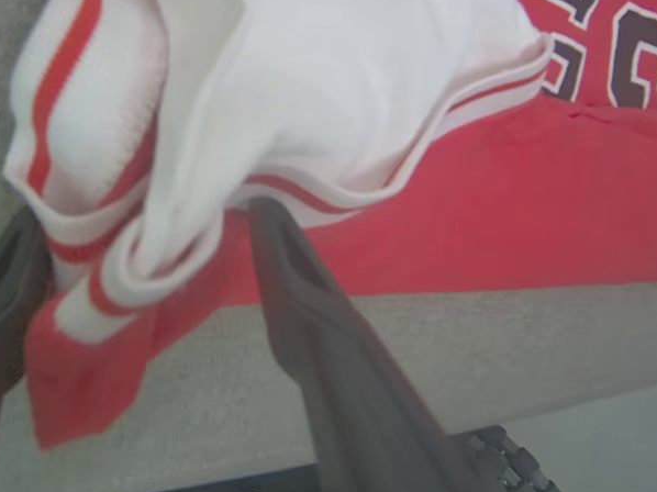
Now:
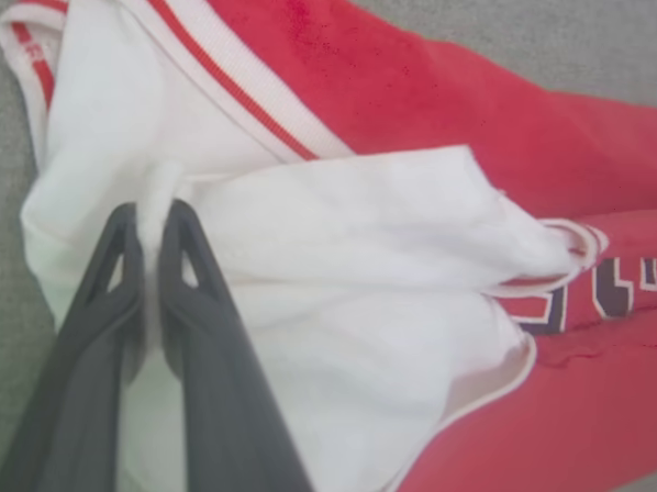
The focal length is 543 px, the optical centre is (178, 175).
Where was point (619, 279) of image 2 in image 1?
[636, 76]
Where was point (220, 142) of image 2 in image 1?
out of view
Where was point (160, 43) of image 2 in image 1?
out of view
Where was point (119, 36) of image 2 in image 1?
out of view
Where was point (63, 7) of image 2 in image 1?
out of view
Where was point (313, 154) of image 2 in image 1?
out of view
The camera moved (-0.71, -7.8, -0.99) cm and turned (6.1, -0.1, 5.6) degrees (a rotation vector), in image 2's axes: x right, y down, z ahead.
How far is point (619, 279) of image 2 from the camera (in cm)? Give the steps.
In image 1: (636, 76)
Lens distortion: too large to triangulate
Estimated depth ≈ 21.7 cm
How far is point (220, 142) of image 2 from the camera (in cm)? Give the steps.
In image 1: out of view, so can't triangulate
Estimated depth ≈ 14.4 cm
